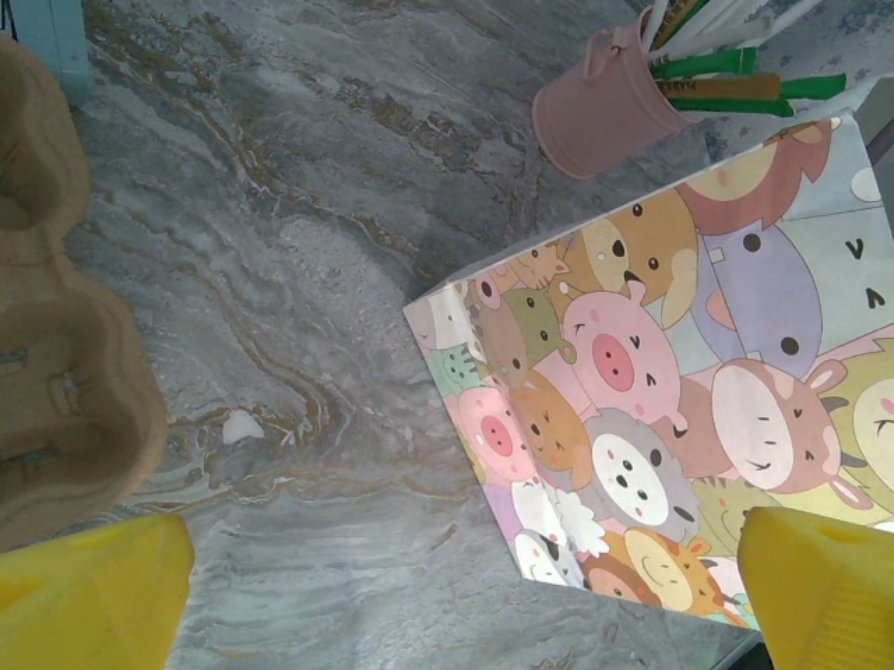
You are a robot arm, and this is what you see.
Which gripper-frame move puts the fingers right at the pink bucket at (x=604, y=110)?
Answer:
right: 0.112 metres, up: 0.046 metres, forward: 0.396 metres
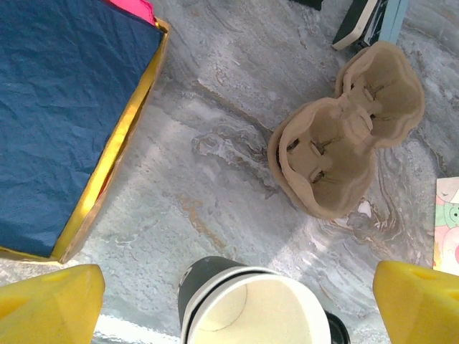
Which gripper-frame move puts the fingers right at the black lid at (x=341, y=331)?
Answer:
right: 0.109 metres, down: 0.198 metres, forward: 0.120 metres
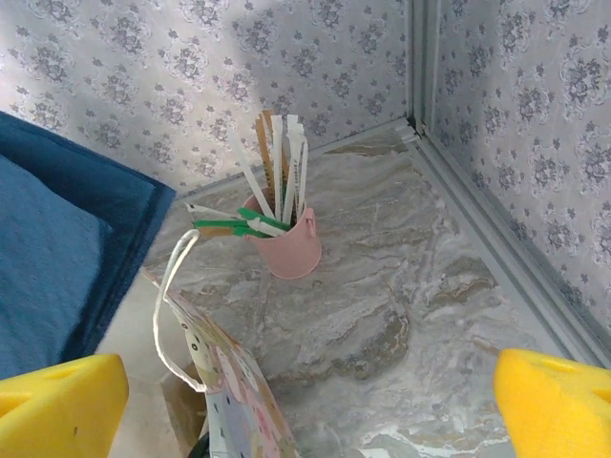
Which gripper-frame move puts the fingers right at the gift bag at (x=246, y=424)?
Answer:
left: 0.046 metres, down: 0.181 metres, forward: 0.122 metres
